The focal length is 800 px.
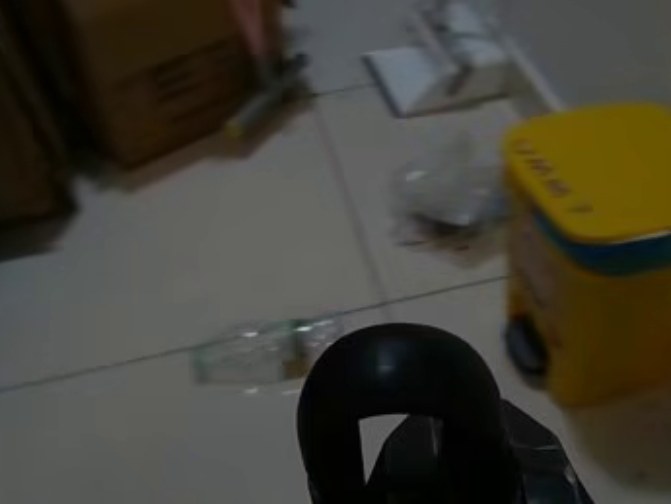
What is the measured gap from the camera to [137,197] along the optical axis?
1223mm

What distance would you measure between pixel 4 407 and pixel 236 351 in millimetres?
278

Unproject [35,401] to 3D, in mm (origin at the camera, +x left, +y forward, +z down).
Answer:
(355, 961, 180)

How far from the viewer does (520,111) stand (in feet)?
4.148

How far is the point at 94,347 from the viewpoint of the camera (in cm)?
101.1

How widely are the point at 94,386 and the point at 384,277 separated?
0.385 m

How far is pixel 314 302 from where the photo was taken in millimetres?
1027

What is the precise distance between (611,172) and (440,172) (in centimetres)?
31.8

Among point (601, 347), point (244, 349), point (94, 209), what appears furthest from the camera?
point (94, 209)

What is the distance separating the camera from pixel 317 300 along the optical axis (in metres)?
1.029

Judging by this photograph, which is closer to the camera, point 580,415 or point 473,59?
point 580,415

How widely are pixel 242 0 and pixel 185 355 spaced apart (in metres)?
0.545

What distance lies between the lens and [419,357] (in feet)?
0.251

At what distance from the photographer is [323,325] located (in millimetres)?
991

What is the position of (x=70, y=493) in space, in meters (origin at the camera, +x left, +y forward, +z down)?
(0.290, 0.873, 0.266)

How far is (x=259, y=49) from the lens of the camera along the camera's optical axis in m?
1.261

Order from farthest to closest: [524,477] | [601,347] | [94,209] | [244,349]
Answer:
[94,209] → [244,349] → [601,347] → [524,477]

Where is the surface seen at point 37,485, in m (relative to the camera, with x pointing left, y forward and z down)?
(0.329, 0.885, 0.260)

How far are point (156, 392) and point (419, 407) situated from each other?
916mm

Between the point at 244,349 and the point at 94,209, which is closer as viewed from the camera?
the point at 244,349

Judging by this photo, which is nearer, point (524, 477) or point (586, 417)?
point (524, 477)

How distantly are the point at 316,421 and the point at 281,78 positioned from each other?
1260mm

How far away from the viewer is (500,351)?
94.8cm
